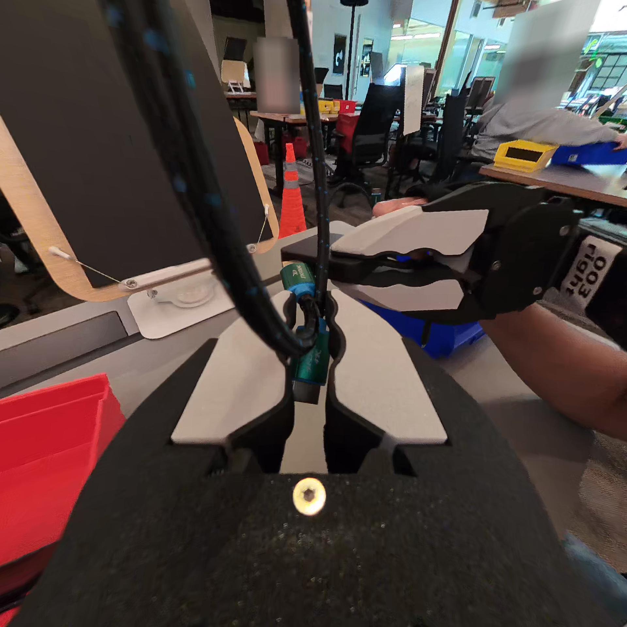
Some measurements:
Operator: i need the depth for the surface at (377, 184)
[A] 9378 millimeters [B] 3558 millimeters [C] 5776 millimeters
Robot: B
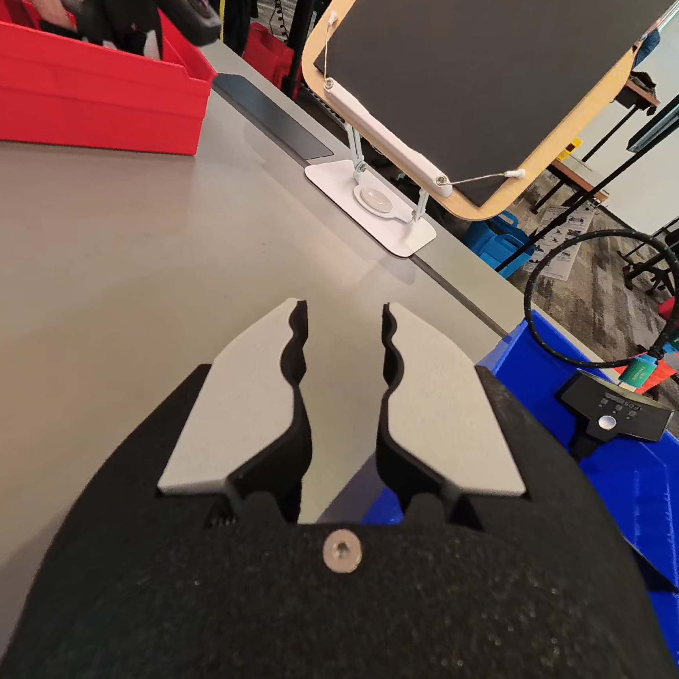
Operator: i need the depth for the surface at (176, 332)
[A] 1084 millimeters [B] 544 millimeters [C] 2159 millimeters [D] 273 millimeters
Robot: D
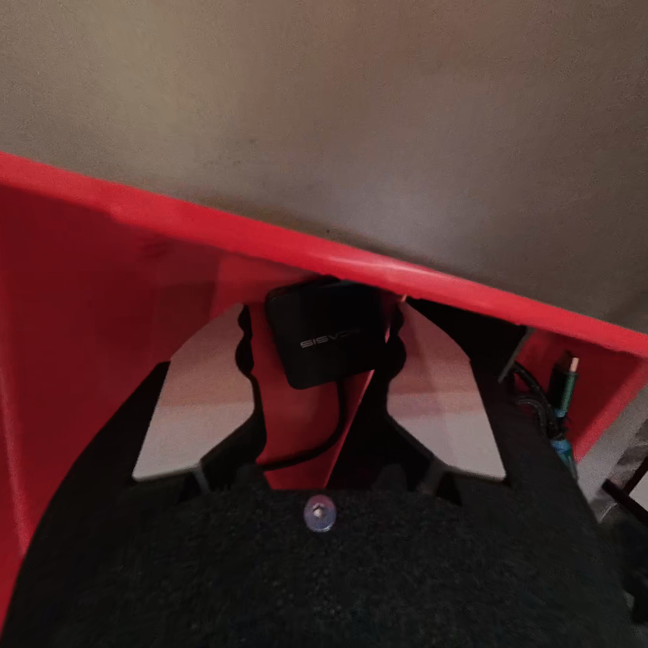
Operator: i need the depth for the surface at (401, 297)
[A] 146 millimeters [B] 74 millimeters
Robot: A
